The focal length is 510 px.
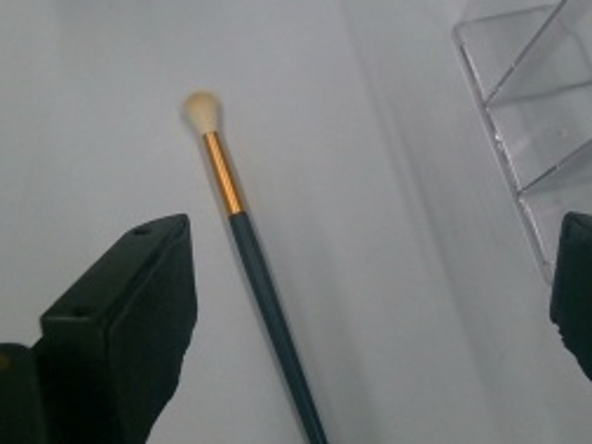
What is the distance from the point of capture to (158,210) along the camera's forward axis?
0.664 ft

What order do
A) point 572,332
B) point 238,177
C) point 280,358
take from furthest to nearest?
point 238,177 → point 280,358 → point 572,332

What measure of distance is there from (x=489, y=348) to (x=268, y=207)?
0.332 feet

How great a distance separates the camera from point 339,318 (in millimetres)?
194

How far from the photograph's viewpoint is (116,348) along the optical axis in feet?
0.217

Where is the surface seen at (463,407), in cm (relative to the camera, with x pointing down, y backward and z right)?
(6.8, -18.6, 6.2)

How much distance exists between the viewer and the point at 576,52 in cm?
15.0

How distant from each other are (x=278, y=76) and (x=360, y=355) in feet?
0.395

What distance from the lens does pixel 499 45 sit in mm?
191

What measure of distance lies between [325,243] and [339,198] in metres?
0.019

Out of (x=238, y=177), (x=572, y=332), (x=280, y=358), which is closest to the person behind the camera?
(x=572, y=332)

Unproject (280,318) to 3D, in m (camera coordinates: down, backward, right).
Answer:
(0.035, -0.188, -0.005)

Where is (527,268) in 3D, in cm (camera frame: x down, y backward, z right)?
(1.9, -20.0, 9.3)

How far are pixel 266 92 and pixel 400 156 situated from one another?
63 millimetres

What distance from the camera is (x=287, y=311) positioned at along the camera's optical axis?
0.194 metres

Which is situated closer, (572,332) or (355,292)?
(572,332)

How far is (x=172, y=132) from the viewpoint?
8.31 inches

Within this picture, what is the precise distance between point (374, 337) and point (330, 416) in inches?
1.29

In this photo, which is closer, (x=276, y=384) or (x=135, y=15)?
(x=276, y=384)

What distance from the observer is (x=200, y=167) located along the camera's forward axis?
20.8 centimetres

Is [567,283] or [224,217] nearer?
[567,283]

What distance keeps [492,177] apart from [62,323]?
0.609ft

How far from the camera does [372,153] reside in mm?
211
